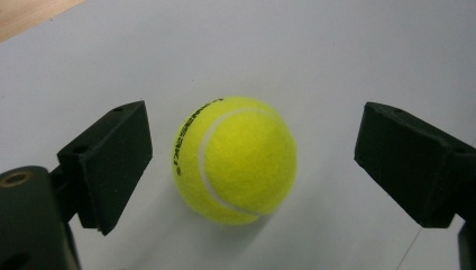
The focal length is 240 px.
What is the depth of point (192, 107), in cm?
17.5
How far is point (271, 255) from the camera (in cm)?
14.9
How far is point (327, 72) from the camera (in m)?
0.20
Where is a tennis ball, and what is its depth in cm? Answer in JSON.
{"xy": [236, 161], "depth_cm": 10.2}
